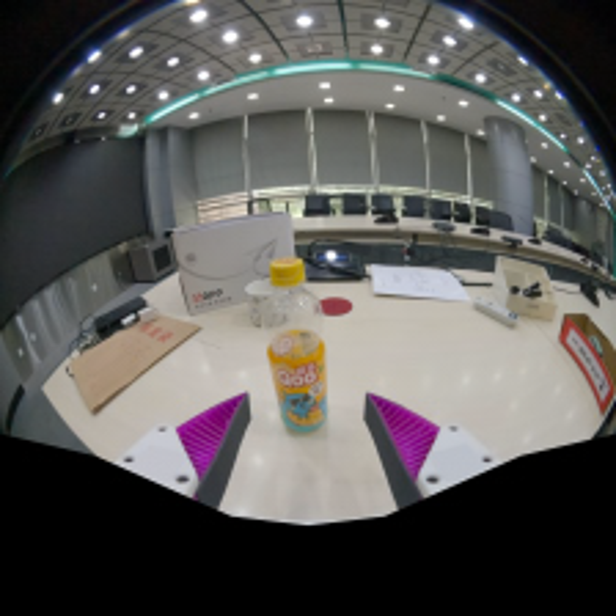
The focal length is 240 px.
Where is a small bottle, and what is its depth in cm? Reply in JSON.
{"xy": [292, 317], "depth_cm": 20.6}
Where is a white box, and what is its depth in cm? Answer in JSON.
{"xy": [215, 262], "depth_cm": 55.7}
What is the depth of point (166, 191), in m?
3.680
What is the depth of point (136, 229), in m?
3.337
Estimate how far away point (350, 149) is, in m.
4.345
